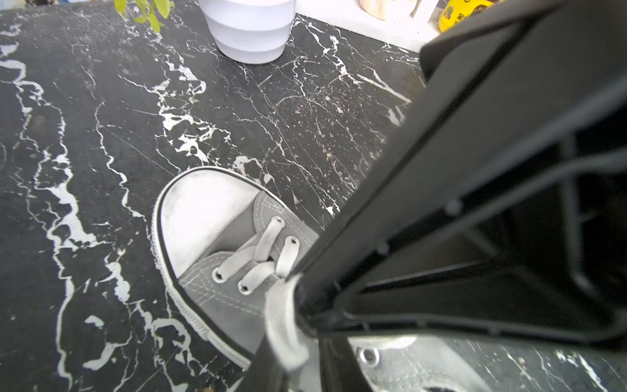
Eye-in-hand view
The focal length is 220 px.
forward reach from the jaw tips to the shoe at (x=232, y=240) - 42 mm
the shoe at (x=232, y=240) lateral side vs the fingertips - left
